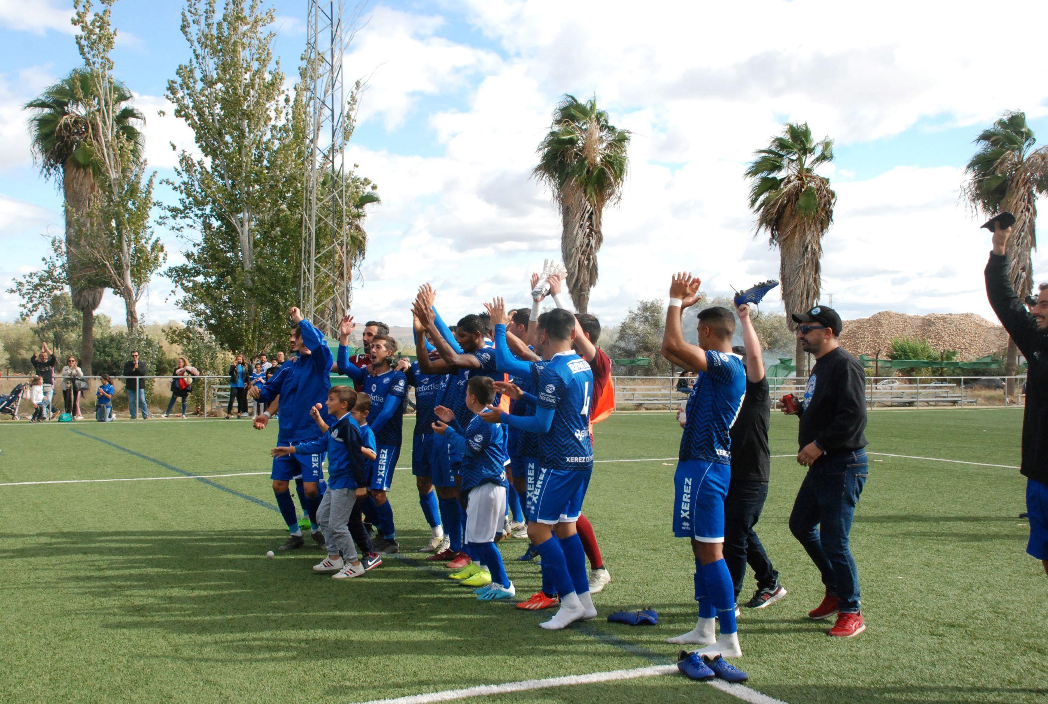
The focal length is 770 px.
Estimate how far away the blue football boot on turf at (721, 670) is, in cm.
379.5
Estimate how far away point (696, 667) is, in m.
3.81
